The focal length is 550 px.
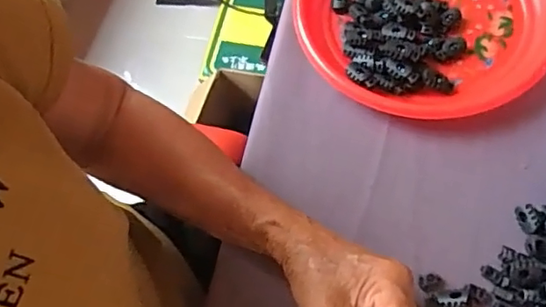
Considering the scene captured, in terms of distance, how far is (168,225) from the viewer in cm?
53.9

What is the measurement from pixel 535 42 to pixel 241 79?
1.918ft

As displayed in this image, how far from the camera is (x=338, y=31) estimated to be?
1.613ft

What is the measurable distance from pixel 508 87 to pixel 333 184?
15.8 cm

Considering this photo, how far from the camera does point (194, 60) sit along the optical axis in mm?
1276

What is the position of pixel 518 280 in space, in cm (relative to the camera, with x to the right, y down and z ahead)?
(16.6, 8.6, 36.1)

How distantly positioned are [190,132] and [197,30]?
0.881m

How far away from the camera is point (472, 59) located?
17.86 inches

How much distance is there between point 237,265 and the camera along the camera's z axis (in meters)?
0.412

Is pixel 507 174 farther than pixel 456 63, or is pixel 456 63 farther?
pixel 456 63

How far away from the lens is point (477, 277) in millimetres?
375

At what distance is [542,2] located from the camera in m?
0.455

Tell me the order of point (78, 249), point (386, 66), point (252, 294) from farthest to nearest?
point (386, 66) > point (252, 294) > point (78, 249)

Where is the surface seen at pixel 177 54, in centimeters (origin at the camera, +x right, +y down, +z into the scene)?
(-21.4, -22.6, 128.8)

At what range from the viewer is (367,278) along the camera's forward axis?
1.064ft

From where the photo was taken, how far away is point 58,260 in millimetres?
275

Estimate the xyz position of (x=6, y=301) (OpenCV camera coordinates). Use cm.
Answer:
(-11.0, 6.1, 24.9)

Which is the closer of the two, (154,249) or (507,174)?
(507,174)

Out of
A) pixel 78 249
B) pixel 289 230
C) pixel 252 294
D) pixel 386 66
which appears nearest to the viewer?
pixel 78 249

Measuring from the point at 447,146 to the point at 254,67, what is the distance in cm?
64.8

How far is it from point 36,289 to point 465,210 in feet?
0.925

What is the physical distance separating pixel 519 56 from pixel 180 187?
0.291 m

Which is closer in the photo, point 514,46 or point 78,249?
point 78,249
